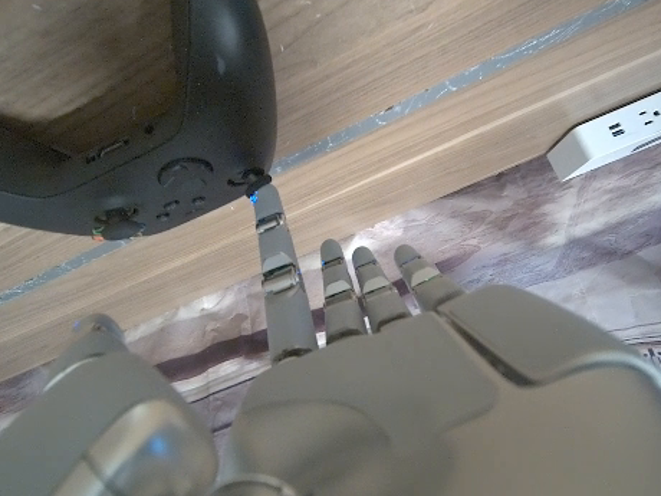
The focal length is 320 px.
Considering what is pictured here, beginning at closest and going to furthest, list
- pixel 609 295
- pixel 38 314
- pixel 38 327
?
pixel 38 314 < pixel 38 327 < pixel 609 295

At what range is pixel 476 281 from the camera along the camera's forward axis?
0.487 meters

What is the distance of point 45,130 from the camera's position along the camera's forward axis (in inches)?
5.95

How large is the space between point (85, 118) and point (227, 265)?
29.4 centimetres

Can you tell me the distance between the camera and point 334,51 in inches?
6.90

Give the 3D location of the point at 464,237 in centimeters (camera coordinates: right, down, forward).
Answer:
(19.9, -1.3, 49.2)

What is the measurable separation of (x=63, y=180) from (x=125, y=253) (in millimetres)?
179

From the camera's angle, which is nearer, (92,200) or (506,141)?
(92,200)

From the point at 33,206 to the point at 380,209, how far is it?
14.81 inches

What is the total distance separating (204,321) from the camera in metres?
0.532

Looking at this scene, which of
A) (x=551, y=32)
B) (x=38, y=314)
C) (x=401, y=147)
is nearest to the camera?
(x=551, y=32)

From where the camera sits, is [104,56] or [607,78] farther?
[607,78]

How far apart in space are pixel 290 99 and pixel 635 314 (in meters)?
0.500

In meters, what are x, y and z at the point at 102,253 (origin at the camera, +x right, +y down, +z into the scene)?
(-0.207, 0.005, 0.282)

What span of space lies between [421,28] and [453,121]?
0.415ft

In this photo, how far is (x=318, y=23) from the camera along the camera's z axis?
15.7cm

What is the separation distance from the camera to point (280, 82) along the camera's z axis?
0.594ft

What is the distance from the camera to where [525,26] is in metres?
0.216

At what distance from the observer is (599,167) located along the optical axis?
0.491m

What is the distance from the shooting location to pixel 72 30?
0.391ft

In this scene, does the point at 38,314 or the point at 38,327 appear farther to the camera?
the point at 38,327

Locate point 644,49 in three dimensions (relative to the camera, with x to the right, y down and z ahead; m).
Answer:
(0.276, -0.160, 0.303)
